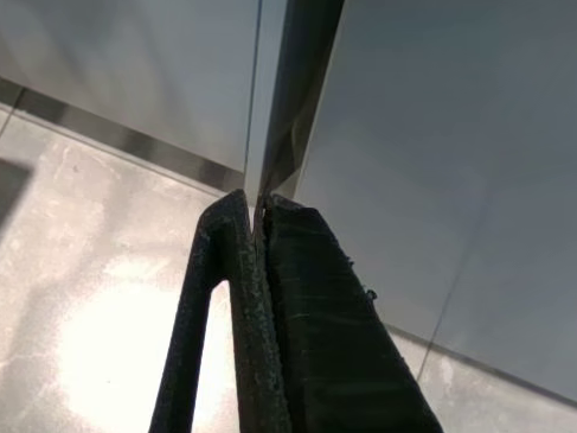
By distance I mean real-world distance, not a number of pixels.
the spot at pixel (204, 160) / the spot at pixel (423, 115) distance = 52 cm
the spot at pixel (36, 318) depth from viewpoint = 84 cm
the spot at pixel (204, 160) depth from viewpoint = 91 cm
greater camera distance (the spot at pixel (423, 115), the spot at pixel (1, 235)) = The spot at pixel (1, 235)
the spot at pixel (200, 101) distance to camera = 70 cm
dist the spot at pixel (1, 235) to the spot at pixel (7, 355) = 14 cm
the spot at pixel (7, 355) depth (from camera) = 83 cm
